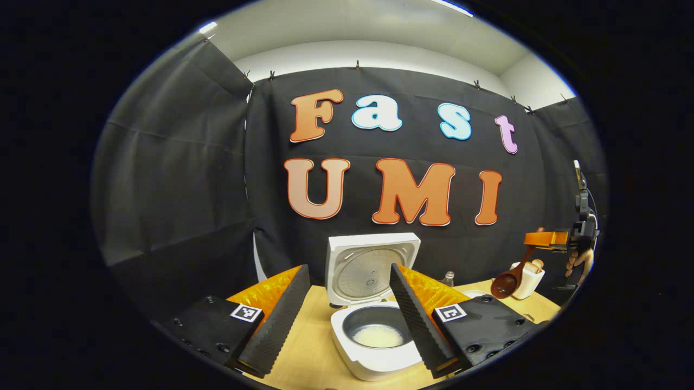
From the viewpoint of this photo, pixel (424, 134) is 69.7 centimetres away.
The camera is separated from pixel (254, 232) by 83.9 centimetres.
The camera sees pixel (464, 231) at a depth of 66.6 centimetres.
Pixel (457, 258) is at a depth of 66.8 centimetres.
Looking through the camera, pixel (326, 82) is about 76.9 centimetres away.
